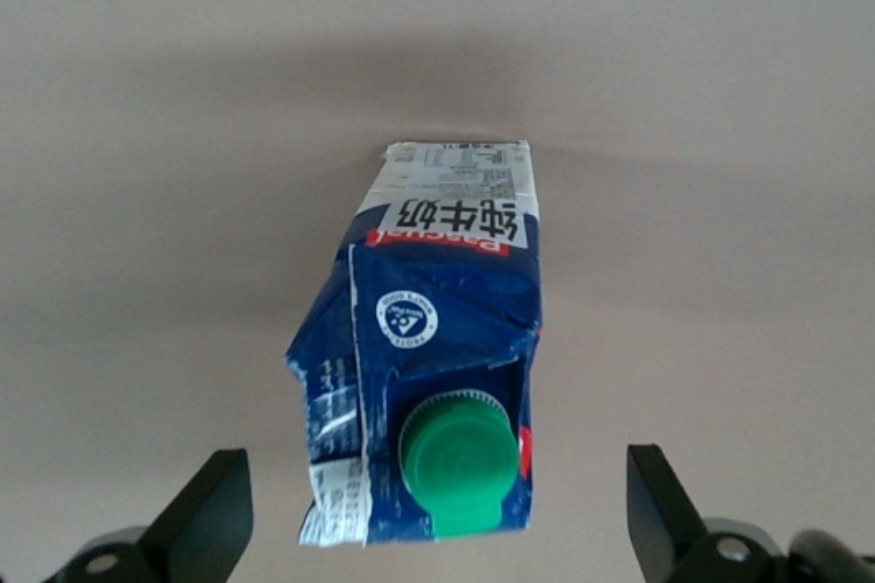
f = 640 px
- the milk at pixel (441, 322) width, estimated: 67 millimeters
- depth of the milk at pixel (441, 322): 175 millimeters
